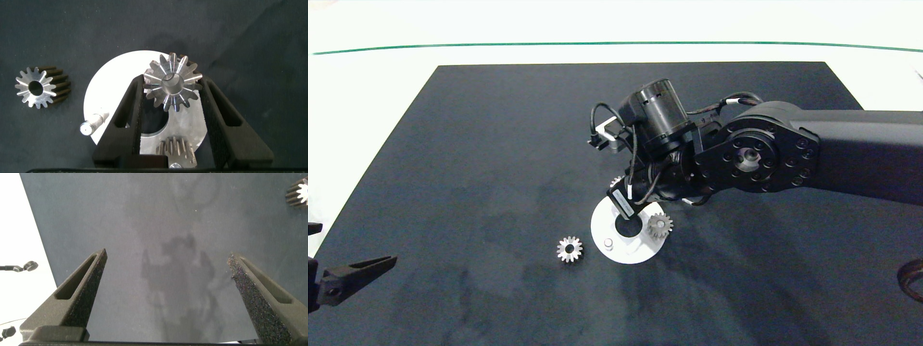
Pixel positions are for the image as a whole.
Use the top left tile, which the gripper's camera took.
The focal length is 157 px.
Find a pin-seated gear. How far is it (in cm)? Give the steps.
Location: (172, 86)
Edge pixels: (172, 53), (172, 106)
Size in the image = 106 - 53 = 53 px
Physical size ≈ 3.6 cm
Depth = focal length · physical size / size in the image = 157 · 3.6 / 53 = 10.7 cm
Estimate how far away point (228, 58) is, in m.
0.159
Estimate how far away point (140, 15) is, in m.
0.158
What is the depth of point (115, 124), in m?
0.079
